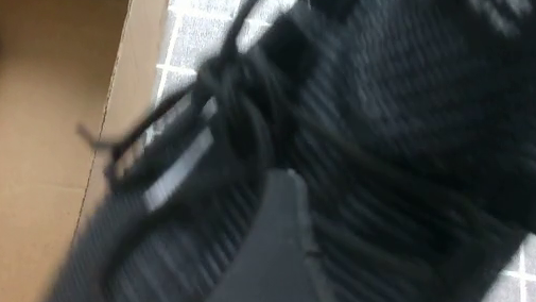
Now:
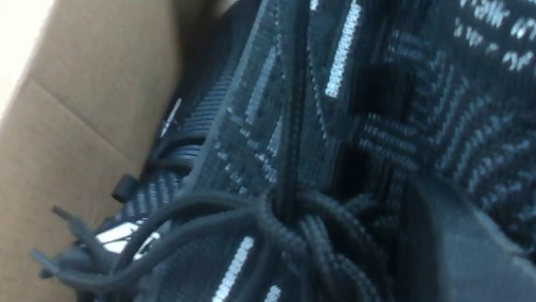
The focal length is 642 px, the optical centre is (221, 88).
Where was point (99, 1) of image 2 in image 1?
out of view
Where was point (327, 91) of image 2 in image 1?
out of view
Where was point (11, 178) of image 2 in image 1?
out of view
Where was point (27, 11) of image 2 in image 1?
out of view
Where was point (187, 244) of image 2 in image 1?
out of view
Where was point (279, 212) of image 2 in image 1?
out of view
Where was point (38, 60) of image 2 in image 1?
out of view
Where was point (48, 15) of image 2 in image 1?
out of view
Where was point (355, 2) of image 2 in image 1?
out of view
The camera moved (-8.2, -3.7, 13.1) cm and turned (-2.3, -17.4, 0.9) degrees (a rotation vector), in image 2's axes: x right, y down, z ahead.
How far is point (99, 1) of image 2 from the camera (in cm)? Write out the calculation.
In image 1: out of view, so can't triangulate
Estimated depth ≈ 25.7 cm
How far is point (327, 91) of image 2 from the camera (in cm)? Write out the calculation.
In image 1: out of view, so can't triangulate
Estimated depth ≈ 13.0 cm
